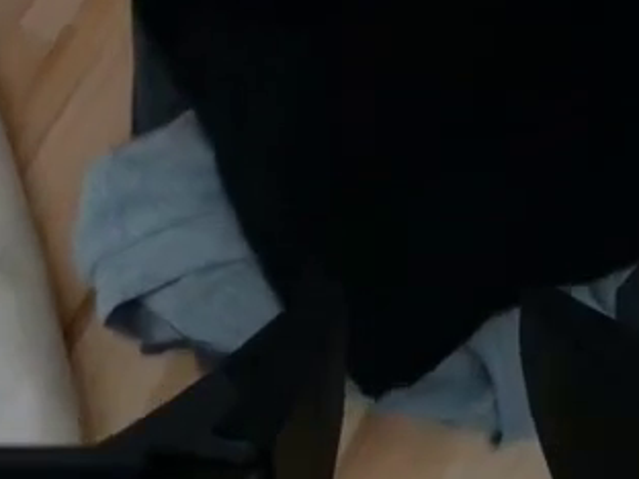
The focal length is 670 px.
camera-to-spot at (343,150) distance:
0.24 meters
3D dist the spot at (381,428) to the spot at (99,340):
0.14 meters
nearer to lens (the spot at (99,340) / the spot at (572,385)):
The spot at (572,385)
